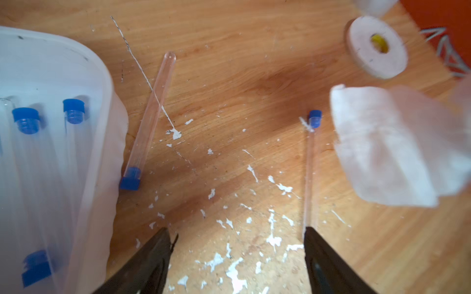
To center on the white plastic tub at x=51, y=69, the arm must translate left.
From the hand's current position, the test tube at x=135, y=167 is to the left.
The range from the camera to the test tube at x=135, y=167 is 17.2 centimeters.
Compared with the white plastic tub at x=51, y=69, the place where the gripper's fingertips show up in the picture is lower.
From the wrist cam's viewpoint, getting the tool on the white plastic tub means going up.
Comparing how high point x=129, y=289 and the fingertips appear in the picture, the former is lower.
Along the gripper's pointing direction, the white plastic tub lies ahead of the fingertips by 10.3 centimeters.
